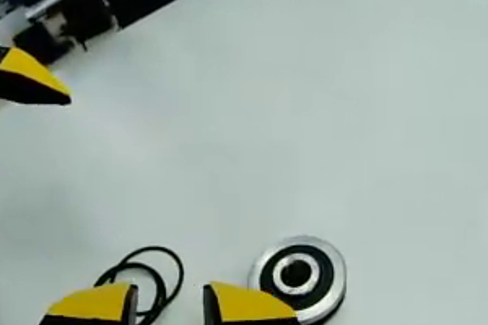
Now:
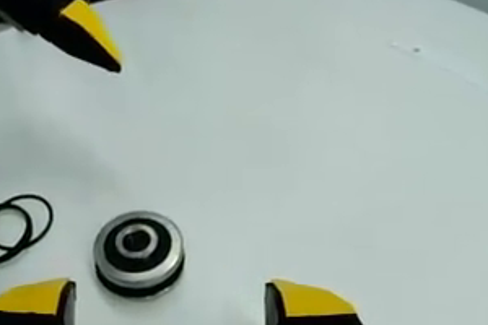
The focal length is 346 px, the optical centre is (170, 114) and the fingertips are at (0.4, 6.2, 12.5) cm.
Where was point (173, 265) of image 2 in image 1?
[342, 290]
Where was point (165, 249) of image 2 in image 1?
[328, 277]
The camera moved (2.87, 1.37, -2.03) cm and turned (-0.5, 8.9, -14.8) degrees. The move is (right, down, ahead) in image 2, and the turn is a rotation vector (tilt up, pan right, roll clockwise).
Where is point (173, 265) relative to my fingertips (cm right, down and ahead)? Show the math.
Same point in image 1: (342, 290)
Lens distortion: too large to triangulate
Depth by eye ≈ 13.9 cm
Right of the camera ≈ 0.1 cm
Down from the camera ≈ 6.5 cm
From the fingertips = (right, down, depth) - fingertips = (0.1, 6.5, 13.9) - (0.4, 6.2, 12.5) = (-0.3, 0.3, 1.4) cm
Between the fingers? maybe
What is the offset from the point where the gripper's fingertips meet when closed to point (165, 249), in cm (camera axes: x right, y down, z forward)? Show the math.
Same point in image 1: (328, 277)
Lens distortion: too large to triangulate
Depth by eye ≈ 14.5 cm
Right of the camera ≈ -0.3 cm
Down from the camera ≈ 6.0 cm
From the fingertips = (right, down, depth) - fingertips = (-0.3, 6.0, 14.5) - (0.4, 6.2, 12.5) = (-0.7, -0.2, 2.0) cm
Between the fingers? no
